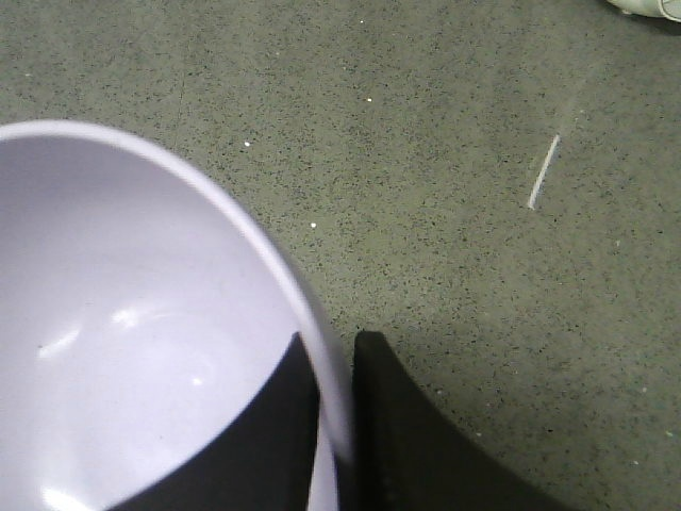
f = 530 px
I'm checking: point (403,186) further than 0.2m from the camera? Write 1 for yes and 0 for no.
1
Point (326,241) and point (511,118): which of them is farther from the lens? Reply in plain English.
Between point (511,118) and point (326,241), the one that lies farther from the camera is point (511,118).
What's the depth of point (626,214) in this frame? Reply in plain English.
The distance from the camera to point (626,214) is 0.416m.
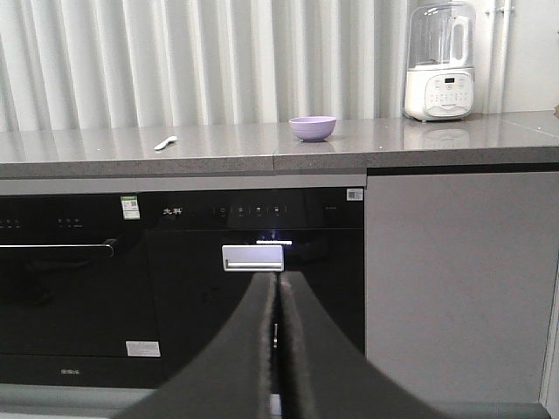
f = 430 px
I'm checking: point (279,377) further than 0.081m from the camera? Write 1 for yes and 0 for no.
1
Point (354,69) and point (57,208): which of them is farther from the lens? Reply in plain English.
Between point (57,208) and point (354,69), the one that lies farther from the camera is point (354,69).
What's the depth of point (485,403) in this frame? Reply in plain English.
The distance from the camera to point (485,403) is 1.213m.
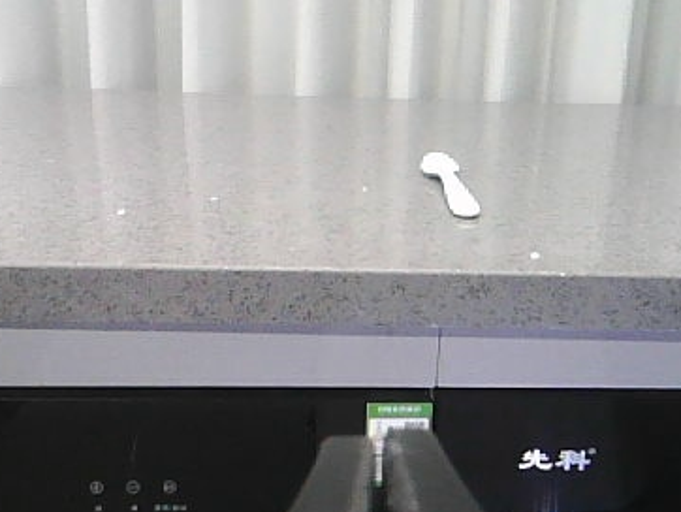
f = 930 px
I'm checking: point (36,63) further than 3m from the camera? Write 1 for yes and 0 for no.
0
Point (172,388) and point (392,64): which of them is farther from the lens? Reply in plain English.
Between point (392,64) and point (172,388), the one that lies farther from the camera is point (392,64).
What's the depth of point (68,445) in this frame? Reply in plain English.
The distance from the camera to point (68,445) is 0.626m.
